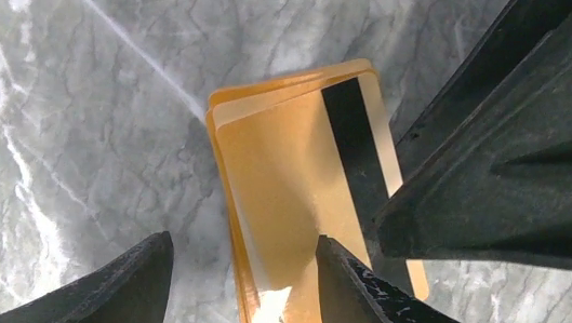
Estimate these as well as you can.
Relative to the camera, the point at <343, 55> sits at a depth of six inches.
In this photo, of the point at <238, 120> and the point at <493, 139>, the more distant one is the point at <238, 120>.
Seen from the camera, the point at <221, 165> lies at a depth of six inches.
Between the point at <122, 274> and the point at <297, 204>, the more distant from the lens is the point at <297, 204>.
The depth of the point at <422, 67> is six inches.
